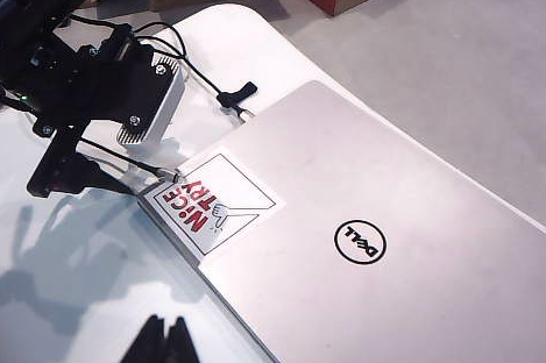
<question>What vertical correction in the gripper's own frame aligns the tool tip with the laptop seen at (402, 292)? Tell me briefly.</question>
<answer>Shift 22.7 centimeters down.</answer>
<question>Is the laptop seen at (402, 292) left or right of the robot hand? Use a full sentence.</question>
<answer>To bring the tool in line with the laptop, nudge it right.</answer>
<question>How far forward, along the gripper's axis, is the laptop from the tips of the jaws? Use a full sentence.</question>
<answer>Along where the gripper points, the separation between its tips and the laptop is 21.7 centimeters.</answer>
